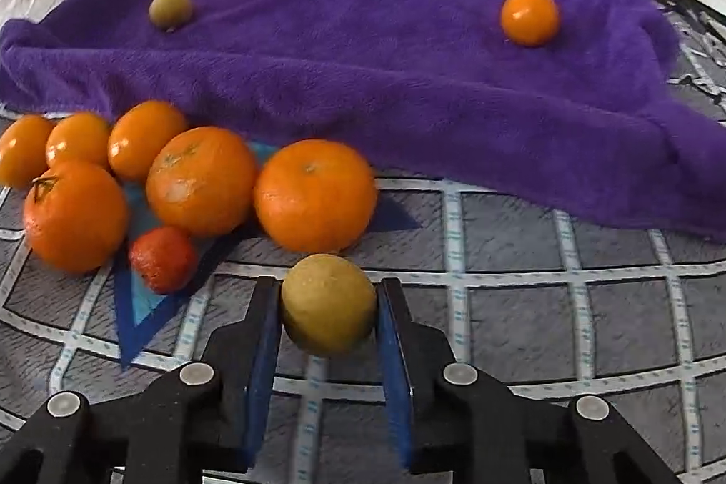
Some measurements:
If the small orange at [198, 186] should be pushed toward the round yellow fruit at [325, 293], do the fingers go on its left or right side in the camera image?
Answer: left
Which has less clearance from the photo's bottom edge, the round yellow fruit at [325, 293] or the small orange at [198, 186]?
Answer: the round yellow fruit
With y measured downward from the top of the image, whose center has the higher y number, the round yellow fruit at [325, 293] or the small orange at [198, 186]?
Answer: the round yellow fruit
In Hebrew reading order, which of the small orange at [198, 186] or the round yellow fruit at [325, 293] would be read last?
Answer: the small orange
